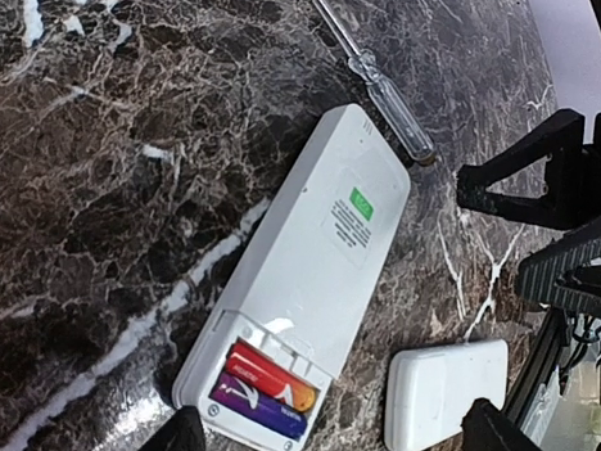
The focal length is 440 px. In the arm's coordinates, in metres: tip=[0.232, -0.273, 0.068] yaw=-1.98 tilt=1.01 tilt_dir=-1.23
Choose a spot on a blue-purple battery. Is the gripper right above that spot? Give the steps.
Blue-purple battery: at (231, 391)
Spot straight below the gripper: (223, 393)
Offset right in the image: about 0.003 m
Offset up in the image: about 0.000 m
Image right, in the arm's axes = (cos(yaw), sin(yaw)) = (cos(-1.98), sin(-1.98)) = (-0.398, -0.917)
Image up, in the arm's axes = (-sin(yaw), cos(yaw)) = (0.917, -0.398)
Move = offset right * image right + offset up * image up = 0.003 * (-0.398, -0.917) + 0.000 * (0.917, -0.398) = (-0.001, -0.003) m
Target = tip + move = (0.232, -0.273) + (-0.001, -0.003) = (0.231, -0.276) m
Distance to move = sqrt((-0.001)^2 + (-0.003)^2) = 0.003 m
Lined up (within 0.02 m)? 0.003 < 0.02, so yes
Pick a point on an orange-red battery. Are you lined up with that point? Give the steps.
Orange-red battery: at (249, 365)
Spot straight below the gripper: (223, 393)
Offset right in the image: about 0.011 m
Offset up in the image: about 0.008 m
Image right, in the arm's axes = (cos(yaw), sin(yaw)) = (cos(-1.98), sin(-1.98)) = (-0.398, -0.917)
Image up, in the arm's axes = (-sin(yaw), cos(yaw)) = (0.917, -0.398)
Move = offset right * image right + offset up * image up = 0.011 * (-0.398, -0.917) + 0.008 * (0.917, -0.398) = (0.003, -0.013) m
Target = tip + move = (0.232, -0.273) + (0.003, -0.013) = (0.235, -0.286) m
Distance to move = sqrt(0.003^2 + (-0.013)^2) = 0.013 m
Lined up (within 0.02 m)? 0.013 < 0.02, so yes
